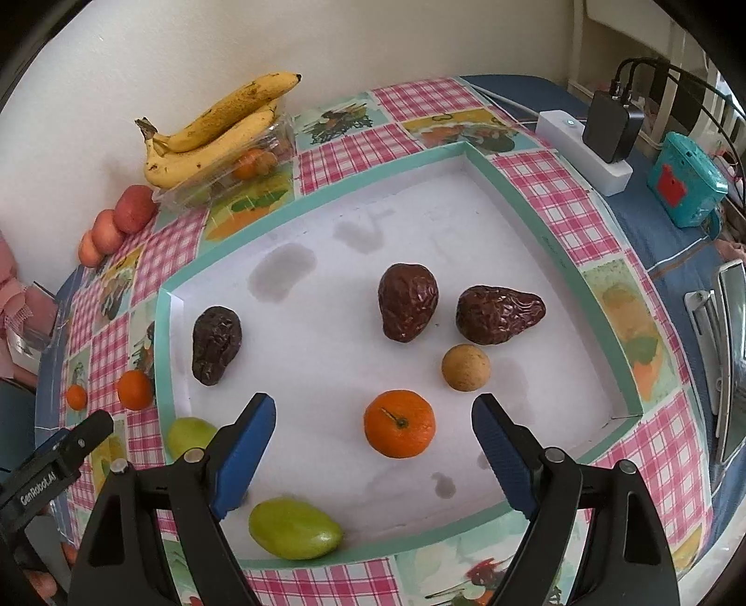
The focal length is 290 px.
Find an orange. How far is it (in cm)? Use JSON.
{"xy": [400, 419], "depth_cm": 13.2}
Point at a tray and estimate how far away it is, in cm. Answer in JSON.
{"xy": [299, 276], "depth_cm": 21.0}
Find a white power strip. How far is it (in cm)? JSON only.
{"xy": [558, 127], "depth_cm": 20.0}
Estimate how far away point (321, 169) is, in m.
0.26
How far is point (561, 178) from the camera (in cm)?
19.5
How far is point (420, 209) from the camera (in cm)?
20.9
